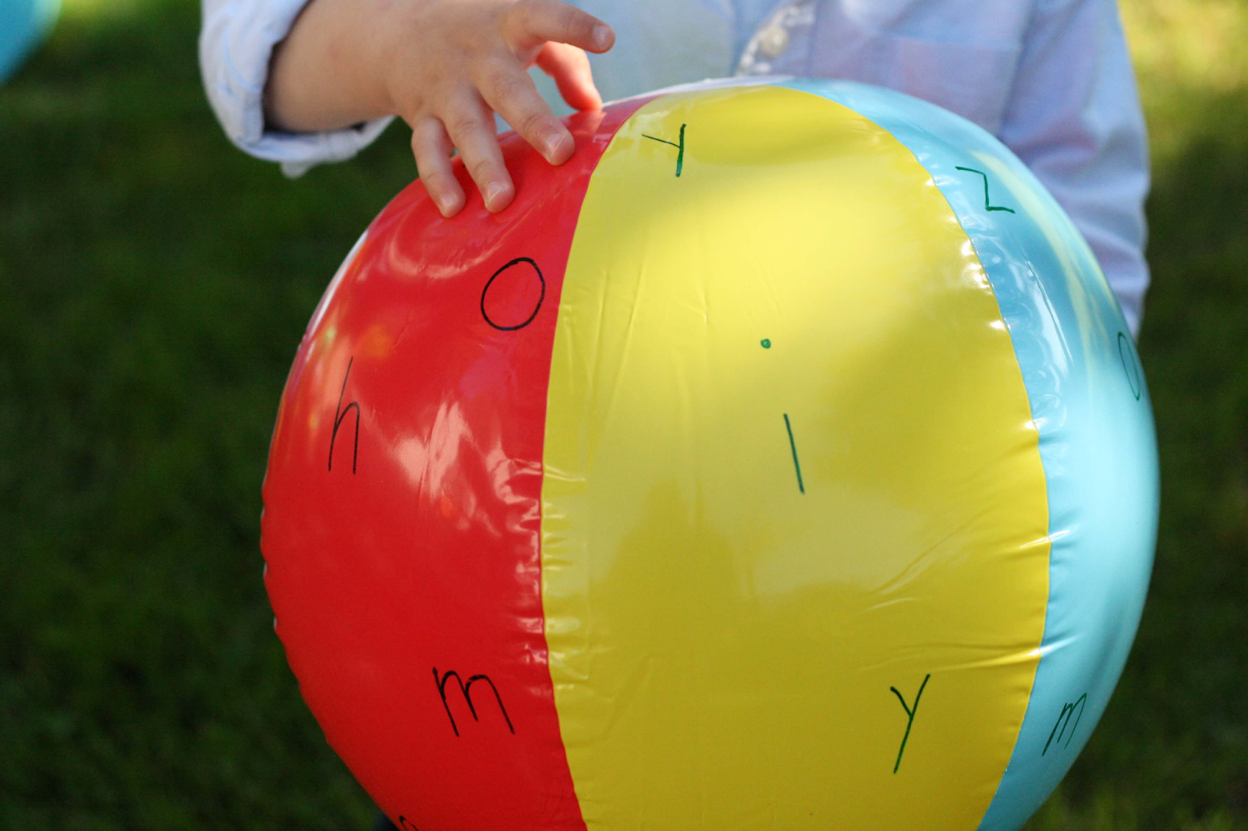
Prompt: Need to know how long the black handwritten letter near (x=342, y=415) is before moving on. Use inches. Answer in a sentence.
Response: My estimate is 1.5 in.

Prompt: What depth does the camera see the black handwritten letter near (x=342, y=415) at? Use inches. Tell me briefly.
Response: 22.4 in from the camera.

